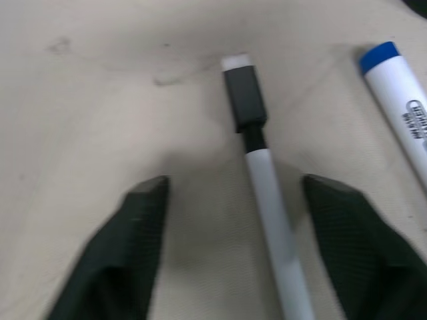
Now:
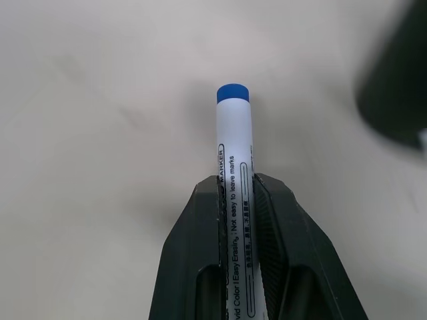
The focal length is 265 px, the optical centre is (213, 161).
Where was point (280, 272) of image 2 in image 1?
on the gripper
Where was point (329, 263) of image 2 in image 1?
on the gripper
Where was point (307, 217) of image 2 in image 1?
on the gripper
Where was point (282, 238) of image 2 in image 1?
on the gripper
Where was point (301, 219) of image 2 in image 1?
on the gripper
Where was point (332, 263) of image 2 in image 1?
on the gripper
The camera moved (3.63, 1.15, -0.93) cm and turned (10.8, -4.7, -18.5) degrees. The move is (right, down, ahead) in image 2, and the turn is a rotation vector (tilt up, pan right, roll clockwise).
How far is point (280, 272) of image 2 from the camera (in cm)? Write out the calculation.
Same point in image 1: it moves with the camera, so can't triangulate
Depth by eye ≈ 6.1 cm
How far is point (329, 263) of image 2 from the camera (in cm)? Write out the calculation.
Same point in image 1: it moves with the camera, so can't triangulate
Depth by eye ≈ 6.1 cm
